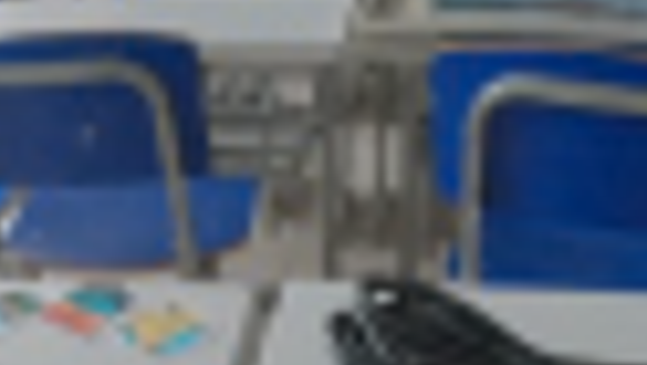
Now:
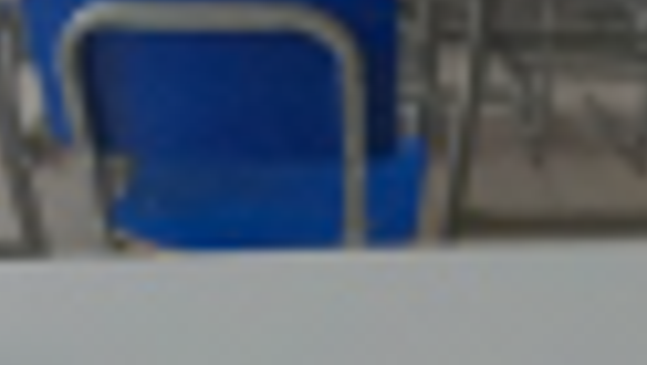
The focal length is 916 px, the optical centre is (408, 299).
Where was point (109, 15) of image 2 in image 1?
[523, 89]
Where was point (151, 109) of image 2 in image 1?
[544, 177]
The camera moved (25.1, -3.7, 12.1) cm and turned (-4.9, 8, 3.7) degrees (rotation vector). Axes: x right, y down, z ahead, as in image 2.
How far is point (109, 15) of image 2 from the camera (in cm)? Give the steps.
Match in image 1: (523, 89)
Lens distortion: too large to triangulate
Depth ≈ 78.1 cm
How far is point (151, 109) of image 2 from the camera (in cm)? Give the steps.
Match in image 1: (544, 177)
Lens distortion: too large to triangulate
Depth ≈ 86.3 cm
